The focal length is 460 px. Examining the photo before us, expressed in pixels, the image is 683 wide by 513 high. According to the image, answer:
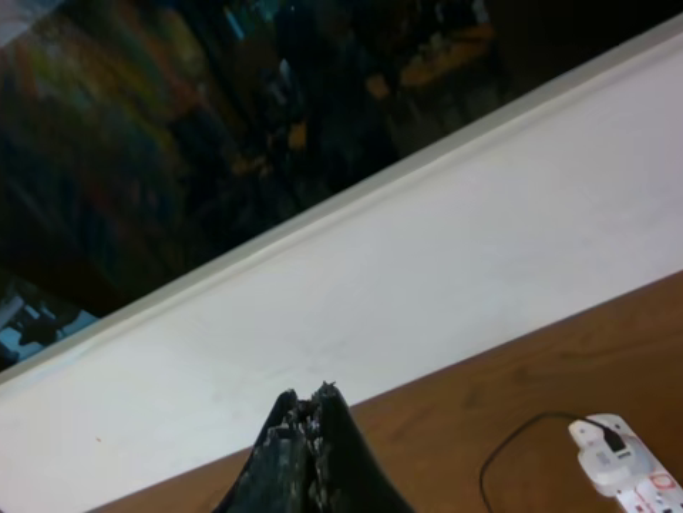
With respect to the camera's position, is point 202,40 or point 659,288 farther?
point 659,288

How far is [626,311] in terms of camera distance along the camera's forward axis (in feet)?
2.550

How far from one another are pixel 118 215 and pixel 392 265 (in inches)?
18.57

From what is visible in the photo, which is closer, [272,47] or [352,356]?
[272,47]

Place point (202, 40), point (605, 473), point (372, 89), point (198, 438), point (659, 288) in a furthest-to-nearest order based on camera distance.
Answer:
point (198, 438)
point (659, 288)
point (372, 89)
point (202, 40)
point (605, 473)

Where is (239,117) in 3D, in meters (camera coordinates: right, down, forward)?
(-0.163, -0.221, 0.722)

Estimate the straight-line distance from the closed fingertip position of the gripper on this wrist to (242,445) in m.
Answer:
0.924

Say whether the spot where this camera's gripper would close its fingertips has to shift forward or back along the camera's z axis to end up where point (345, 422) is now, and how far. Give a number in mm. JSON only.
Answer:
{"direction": "back", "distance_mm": 17}

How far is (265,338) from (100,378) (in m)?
0.328

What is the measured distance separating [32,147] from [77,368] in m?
0.401

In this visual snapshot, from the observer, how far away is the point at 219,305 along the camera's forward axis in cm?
77.3

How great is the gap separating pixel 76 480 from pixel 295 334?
62.8 centimetres

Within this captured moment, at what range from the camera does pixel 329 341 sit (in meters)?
0.820

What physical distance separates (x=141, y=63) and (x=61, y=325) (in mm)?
506

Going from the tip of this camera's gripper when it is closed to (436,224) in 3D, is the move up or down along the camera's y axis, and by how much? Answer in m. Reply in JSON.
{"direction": "up", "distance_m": 0.084}

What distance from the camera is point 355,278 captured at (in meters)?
0.768

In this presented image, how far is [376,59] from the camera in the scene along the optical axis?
711 mm

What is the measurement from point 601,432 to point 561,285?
0.864 feet

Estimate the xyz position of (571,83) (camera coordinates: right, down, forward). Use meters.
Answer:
(0.319, -0.242, 0.677)

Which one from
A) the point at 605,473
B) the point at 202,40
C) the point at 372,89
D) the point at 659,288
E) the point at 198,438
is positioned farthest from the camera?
the point at 198,438

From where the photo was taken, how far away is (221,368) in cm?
83.3

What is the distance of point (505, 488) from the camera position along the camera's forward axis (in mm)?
644

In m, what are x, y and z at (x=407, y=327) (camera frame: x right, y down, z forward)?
(0.112, 0.122, 0.815)

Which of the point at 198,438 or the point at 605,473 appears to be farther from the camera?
the point at 198,438

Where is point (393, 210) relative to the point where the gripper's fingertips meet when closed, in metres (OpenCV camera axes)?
(0.087, -0.106, 0.629)

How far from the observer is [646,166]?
71.9cm

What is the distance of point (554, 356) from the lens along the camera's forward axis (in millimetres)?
772
